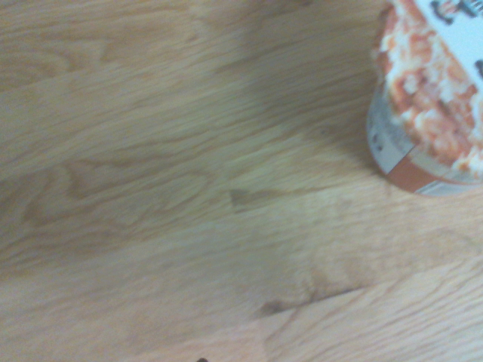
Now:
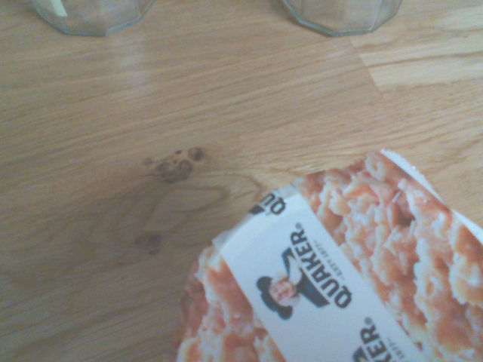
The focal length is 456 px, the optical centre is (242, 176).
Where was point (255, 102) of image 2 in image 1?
out of view
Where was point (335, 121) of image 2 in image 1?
out of view
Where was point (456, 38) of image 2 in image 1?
out of view
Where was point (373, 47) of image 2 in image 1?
out of view
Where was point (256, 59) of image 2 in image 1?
out of view
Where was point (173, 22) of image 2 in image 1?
out of view
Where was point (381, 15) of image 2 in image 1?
out of view
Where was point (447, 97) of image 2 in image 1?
out of view
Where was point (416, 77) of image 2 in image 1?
out of view
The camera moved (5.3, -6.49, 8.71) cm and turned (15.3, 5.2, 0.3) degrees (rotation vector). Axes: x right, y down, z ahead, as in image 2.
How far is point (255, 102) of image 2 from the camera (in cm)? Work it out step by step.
In image 1: out of view, so can't triangulate
Depth by eye ≈ 21.8 cm
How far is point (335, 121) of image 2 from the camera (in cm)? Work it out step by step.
In image 1: out of view, so can't triangulate
Depth by eye ≈ 21.4 cm
